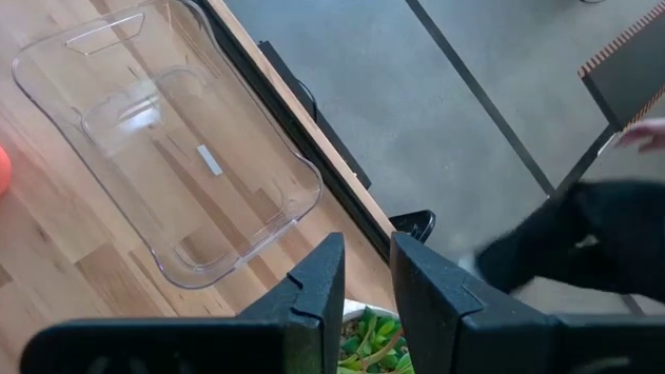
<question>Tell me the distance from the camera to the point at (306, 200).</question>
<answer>45 centimetres</answer>
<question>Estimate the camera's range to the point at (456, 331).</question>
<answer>6 centimetres</answer>
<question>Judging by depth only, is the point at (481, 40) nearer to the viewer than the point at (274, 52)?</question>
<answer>no</answer>
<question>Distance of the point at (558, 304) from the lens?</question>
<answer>163 centimetres</answer>
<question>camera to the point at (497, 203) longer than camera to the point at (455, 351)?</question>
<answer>yes</answer>
